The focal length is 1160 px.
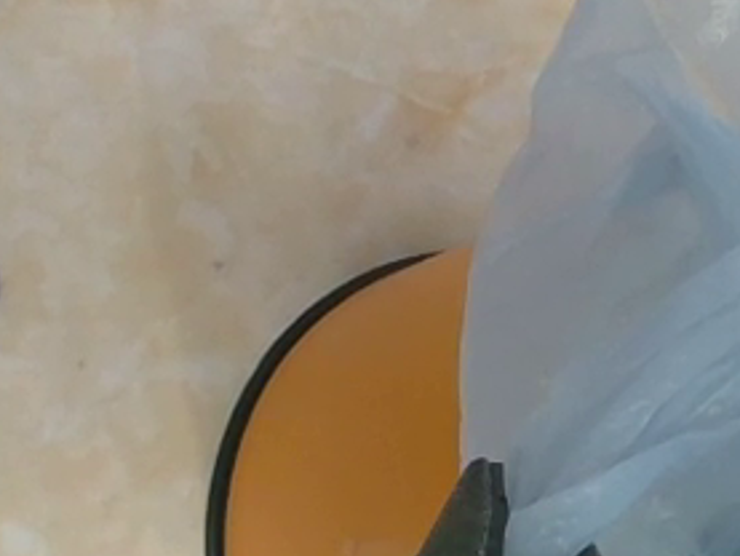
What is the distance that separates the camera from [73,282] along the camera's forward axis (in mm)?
444

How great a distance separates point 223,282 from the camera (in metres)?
0.464

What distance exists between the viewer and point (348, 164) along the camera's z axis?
0.490m

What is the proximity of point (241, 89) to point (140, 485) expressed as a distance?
161mm

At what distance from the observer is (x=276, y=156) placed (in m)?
0.480

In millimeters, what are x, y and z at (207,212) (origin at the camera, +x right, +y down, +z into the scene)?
(-62, -25, 466)

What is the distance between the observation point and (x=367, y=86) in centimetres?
49.8

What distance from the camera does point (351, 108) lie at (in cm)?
49.5

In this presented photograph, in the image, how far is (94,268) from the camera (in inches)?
17.63

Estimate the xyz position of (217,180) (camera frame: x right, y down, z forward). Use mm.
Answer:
(-58, -38, 469)

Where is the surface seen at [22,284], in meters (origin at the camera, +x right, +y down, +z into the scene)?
(-0.124, 0.003, 0.438)

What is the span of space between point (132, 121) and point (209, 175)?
0.035m

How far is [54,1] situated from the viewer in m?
0.458

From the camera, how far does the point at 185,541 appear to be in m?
0.443
